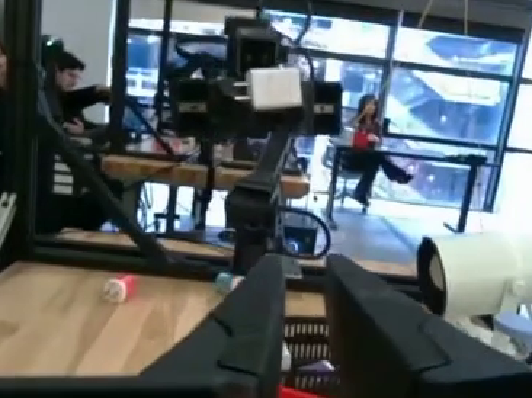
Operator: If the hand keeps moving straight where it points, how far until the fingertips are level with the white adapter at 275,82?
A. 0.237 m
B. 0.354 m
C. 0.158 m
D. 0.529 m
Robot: B. 0.354 m
